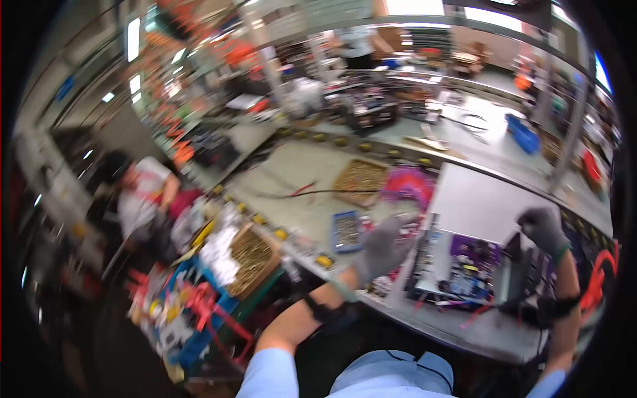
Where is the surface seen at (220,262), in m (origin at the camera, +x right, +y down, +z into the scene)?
(-0.319, 0.230, 0.602)

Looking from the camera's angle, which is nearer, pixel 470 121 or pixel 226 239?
pixel 226 239

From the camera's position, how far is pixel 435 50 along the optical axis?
169.0cm

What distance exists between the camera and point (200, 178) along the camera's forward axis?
1.060m

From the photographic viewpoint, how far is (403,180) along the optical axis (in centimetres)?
73.9

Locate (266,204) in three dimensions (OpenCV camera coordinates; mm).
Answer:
(-234, 50, 938)

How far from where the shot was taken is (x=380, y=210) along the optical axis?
29.24 inches

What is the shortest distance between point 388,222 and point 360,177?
1.706 feet

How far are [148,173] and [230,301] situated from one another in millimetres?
905

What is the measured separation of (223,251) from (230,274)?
0.086 m

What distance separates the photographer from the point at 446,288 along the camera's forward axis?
0.311 meters

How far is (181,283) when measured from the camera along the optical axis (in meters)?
0.571

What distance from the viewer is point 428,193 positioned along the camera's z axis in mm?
647

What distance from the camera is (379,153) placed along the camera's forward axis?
886 mm

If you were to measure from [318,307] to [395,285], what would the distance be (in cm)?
27.0

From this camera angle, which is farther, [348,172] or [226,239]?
[348,172]

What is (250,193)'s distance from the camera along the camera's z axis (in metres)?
1.023

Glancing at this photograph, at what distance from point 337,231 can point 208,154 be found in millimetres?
1041

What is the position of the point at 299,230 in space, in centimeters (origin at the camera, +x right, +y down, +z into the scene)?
(-6.1, 13.8, 76.9)

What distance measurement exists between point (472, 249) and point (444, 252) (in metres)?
0.068
